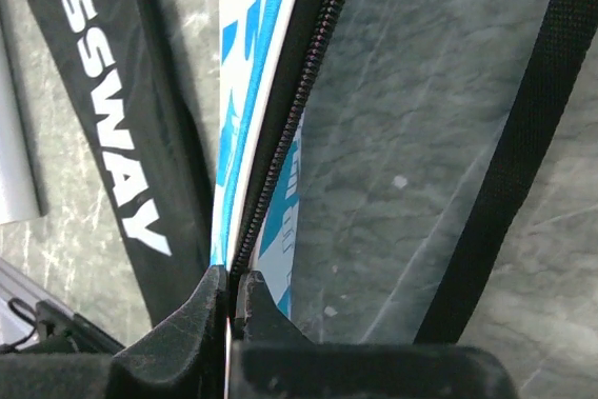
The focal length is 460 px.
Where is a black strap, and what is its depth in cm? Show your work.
Position in the image: (570, 1)
Opposite edges: (497, 147), (539, 165)
Span in pixels = sqrt((539 - 497)^2 + (165 - 147)^2) = 46 px
Real span: about 1.9 cm
Distance from the camera = focal length * real span / span in pixels = 460 * 1.9 / 46 = 19.0 cm
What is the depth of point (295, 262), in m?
0.30
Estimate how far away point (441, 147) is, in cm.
22.3
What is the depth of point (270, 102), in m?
0.12
